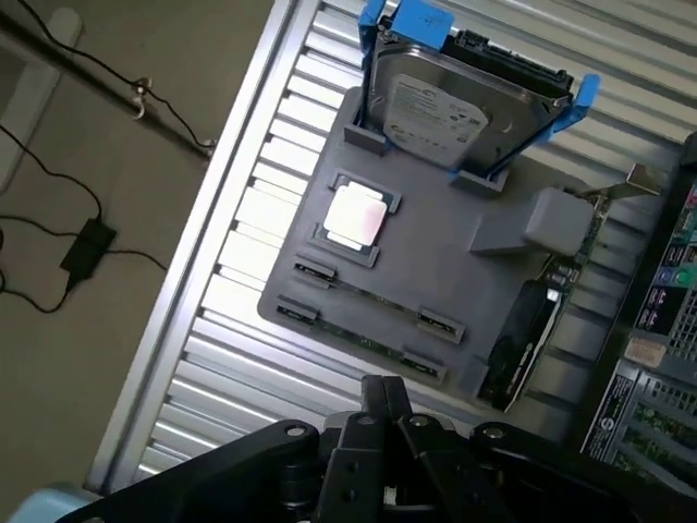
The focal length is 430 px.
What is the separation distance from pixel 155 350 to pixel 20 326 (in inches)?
46.73

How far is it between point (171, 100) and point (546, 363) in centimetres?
123.2

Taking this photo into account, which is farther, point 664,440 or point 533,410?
point 533,410

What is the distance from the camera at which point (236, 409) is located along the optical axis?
1.191ft

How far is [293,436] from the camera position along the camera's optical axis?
100mm

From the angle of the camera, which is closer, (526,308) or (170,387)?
(526,308)

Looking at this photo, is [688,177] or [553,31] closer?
[688,177]

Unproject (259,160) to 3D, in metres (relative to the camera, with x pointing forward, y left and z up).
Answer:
(0.366, 0.075, 0.090)

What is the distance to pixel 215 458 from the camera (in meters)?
0.091

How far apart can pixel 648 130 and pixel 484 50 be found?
24.4 centimetres

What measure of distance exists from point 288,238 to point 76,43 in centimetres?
131.8

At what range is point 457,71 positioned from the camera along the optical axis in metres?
0.208

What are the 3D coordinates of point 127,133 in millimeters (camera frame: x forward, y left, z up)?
(1226, 633, 384)

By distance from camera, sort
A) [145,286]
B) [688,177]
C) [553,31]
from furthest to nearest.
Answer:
[145,286], [553,31], [688,177]

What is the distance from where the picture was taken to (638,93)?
0.358 m

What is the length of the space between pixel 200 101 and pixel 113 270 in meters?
0.547

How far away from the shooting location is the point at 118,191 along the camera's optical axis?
122.4 cm

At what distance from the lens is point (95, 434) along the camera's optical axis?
123.8 cm

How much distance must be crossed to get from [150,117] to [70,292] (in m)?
0.905

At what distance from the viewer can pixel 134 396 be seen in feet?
1.185

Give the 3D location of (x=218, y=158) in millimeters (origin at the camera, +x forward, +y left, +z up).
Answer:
(362, 109, 92)

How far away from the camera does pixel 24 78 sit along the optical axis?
47.66 inches

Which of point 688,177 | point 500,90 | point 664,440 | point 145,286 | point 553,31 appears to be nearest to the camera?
point 500,90
